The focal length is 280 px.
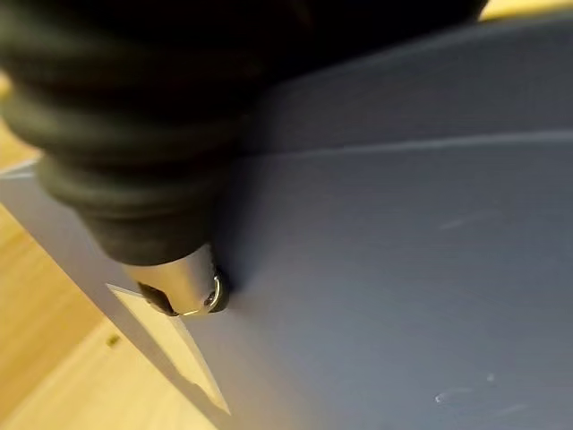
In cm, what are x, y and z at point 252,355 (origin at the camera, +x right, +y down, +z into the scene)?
(-0.9, 5.6, 12.5)

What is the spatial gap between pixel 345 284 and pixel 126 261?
59mm

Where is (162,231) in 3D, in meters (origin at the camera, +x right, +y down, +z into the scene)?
(-0.028, 0.001, 0.071)

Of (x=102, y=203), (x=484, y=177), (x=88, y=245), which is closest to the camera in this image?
(x=484, y=177)

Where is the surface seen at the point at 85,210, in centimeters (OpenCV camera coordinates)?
(-4.7, -0.4, 7.2)

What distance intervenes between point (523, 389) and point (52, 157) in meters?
0.119

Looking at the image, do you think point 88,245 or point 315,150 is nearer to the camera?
point 315,150

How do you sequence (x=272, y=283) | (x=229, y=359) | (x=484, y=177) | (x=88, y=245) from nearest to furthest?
1. (x=484, y=177)
2. (x=272, y=283)
3. (x=229, y=359)
4. (x=88, y=245)

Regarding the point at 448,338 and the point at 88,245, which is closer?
the point at 448,338

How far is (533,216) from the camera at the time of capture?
0.044 metres

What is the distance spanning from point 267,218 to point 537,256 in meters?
0.054

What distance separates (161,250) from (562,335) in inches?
3.37

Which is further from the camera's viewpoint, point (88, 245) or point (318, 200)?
point (88, 245)

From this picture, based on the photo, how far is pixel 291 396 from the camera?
13.4 cm

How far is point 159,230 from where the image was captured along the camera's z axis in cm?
7.1

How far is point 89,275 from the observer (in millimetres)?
186

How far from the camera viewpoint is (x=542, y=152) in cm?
3.9

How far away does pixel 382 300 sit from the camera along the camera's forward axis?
65mm

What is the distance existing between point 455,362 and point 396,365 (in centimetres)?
1.6

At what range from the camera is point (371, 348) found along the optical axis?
0.254ft

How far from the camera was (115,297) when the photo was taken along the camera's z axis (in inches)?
7.12

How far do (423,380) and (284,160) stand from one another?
66mm

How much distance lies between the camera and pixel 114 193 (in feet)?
0.208
